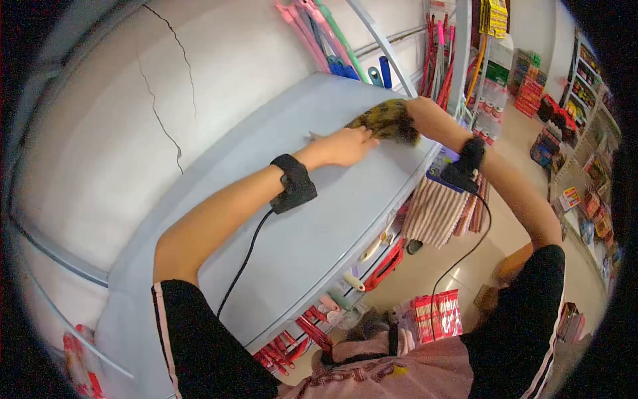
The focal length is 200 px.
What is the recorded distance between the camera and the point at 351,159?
287 millimetres

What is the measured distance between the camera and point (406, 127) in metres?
0.354

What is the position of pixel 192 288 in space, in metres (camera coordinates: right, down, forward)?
(-0.134, 0.101, 0.174)

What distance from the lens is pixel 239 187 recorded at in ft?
0.735

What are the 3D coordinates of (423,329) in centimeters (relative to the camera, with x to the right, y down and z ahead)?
(48.6, 61.0, 68.5)

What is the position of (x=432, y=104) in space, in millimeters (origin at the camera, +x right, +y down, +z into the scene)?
(187, -147, 267)

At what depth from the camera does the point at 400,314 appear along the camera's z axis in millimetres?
859

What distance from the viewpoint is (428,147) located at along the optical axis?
34.9cm

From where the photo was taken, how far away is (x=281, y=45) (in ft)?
1.752

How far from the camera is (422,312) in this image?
2.453 feet

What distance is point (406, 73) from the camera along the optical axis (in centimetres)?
110.1

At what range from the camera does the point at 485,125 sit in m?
1.377
